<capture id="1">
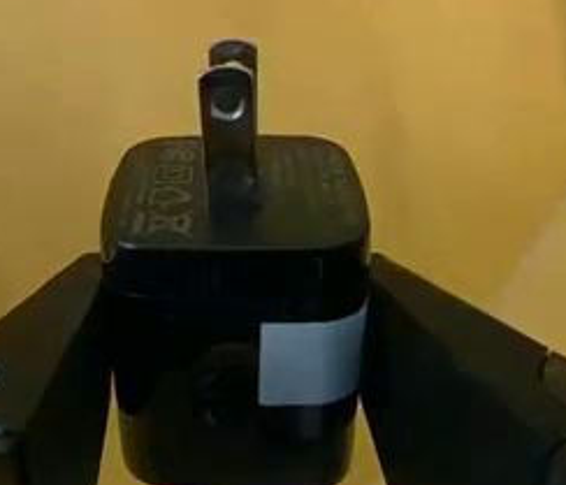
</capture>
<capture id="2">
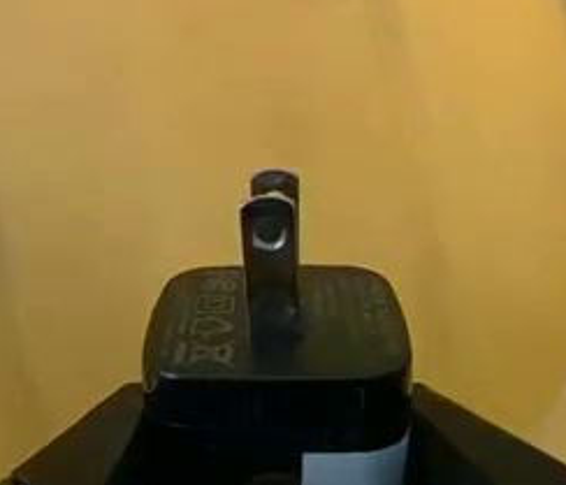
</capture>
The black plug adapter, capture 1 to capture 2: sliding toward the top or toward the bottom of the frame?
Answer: Toward the bottom.
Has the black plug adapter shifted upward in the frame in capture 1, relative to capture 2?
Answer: Yes.
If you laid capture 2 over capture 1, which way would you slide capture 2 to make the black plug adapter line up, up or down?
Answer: Up.
